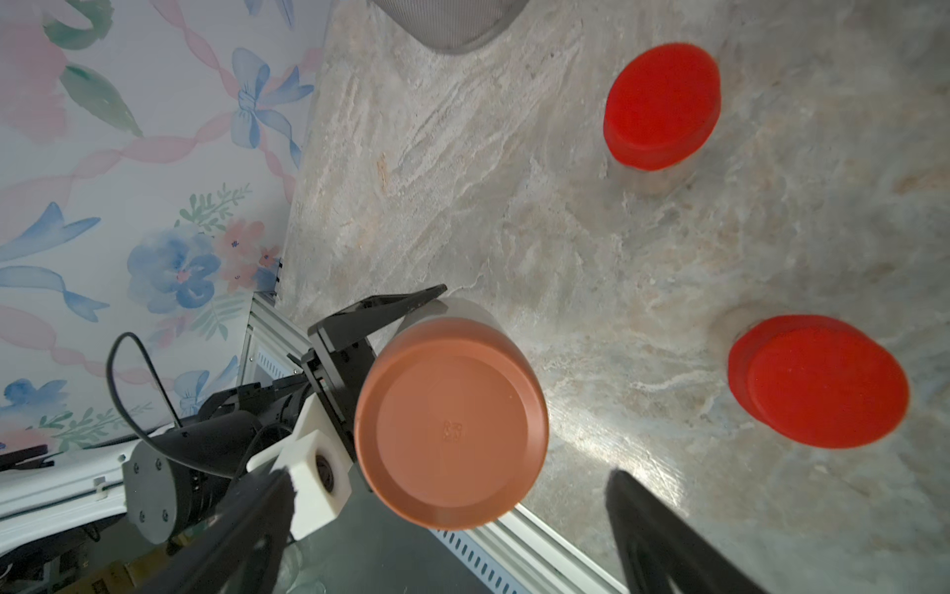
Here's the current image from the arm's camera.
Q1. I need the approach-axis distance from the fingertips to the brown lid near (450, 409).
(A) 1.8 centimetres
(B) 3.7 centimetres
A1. B

